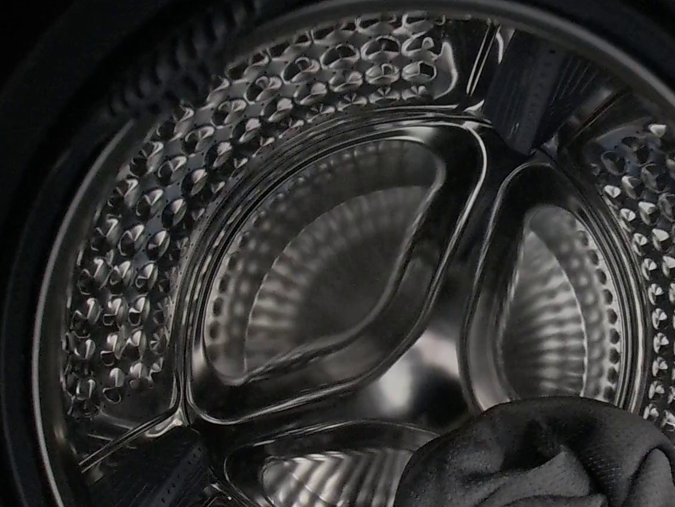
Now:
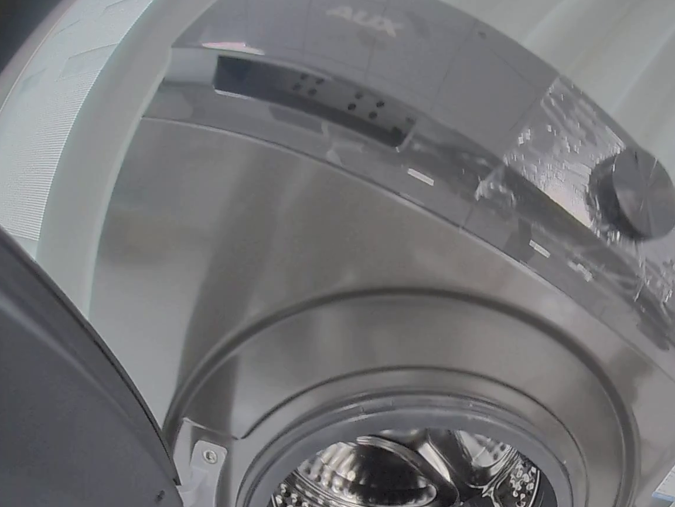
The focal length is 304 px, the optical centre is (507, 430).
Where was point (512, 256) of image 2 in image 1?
out of view
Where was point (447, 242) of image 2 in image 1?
out of view
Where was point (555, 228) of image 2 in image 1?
out of view
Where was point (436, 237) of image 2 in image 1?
out of view
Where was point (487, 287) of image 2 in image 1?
out of view
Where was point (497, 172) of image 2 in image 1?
out of view
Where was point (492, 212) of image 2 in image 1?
out of view
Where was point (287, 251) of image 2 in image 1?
out of view
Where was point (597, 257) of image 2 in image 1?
out of view
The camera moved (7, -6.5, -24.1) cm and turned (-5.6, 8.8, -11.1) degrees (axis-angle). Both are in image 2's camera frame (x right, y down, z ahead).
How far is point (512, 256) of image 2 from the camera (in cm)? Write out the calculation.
Same point in image 1: out of view, so can't triangulate
Depth by eye: about 15.6 cm
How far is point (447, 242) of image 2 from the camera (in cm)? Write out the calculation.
Same point in image 1: out of view, so can't triangulate
Depth by eye: about 14.3 cm
